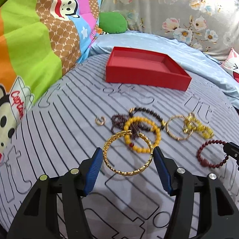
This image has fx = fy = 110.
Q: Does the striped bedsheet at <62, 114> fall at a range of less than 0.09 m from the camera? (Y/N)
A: N
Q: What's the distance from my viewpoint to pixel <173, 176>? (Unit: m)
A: 0.068 m
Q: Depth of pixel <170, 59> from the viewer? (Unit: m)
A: 0.378 m
